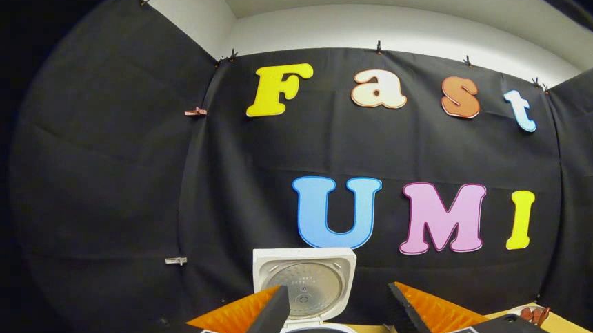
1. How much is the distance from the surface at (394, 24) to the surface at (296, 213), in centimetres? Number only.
131.6
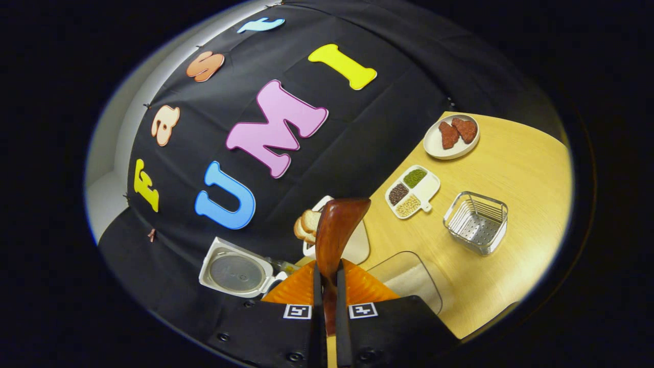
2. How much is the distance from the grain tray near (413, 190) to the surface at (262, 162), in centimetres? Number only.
56.4
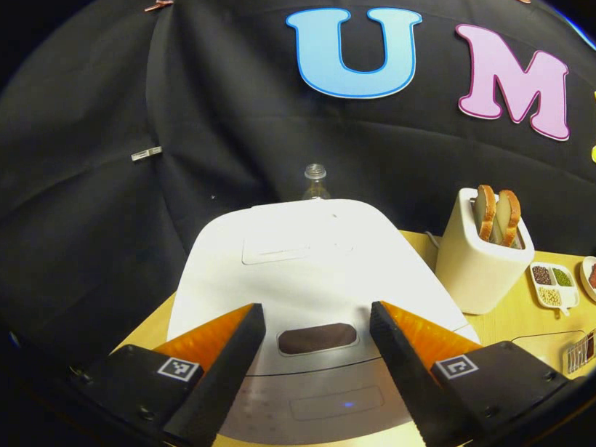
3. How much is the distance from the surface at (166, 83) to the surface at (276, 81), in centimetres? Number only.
40.4
